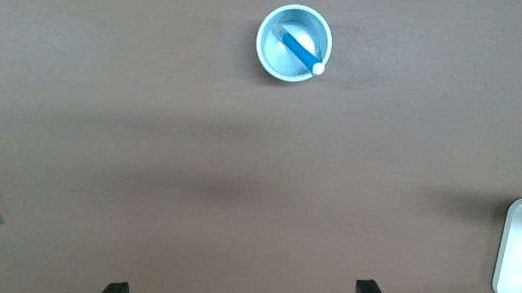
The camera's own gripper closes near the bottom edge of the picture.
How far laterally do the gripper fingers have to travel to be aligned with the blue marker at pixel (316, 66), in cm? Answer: Right 7 centimetres.
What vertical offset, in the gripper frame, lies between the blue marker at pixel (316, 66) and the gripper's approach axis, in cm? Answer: Up 12 centimetres.
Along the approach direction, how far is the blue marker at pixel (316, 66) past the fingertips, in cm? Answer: 30 centimetres.
